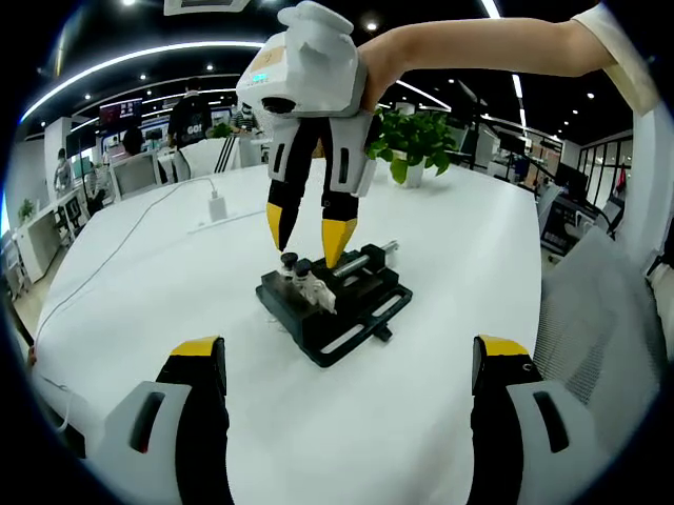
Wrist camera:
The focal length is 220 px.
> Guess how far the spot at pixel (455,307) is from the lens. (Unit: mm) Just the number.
255
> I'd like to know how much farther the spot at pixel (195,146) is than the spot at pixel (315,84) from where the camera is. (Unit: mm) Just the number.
730
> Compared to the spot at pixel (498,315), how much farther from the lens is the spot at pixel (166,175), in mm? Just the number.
1181
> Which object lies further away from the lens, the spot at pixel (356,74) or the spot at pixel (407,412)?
spot at pixel (407,412)
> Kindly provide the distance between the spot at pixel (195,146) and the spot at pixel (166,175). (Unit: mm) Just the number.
1020
